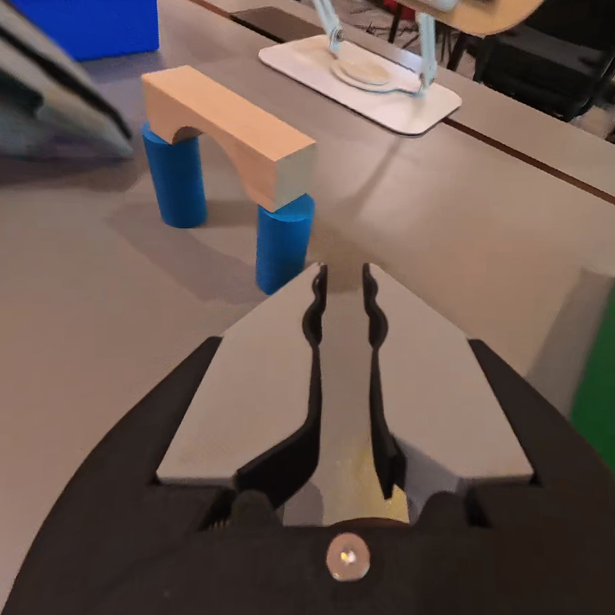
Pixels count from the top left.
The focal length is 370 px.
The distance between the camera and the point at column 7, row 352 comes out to 195 millimeters.
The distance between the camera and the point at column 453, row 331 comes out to 94 millimeters.
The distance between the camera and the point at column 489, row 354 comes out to 86 millimeters.
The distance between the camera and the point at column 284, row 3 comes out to 590 millimeters.
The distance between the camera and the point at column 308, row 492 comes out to 169 millimeters.
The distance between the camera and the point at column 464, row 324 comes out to 238 millimeters.
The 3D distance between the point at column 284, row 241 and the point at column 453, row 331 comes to 122 millimeters.
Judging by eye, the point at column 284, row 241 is 198 millimeters from the camera.
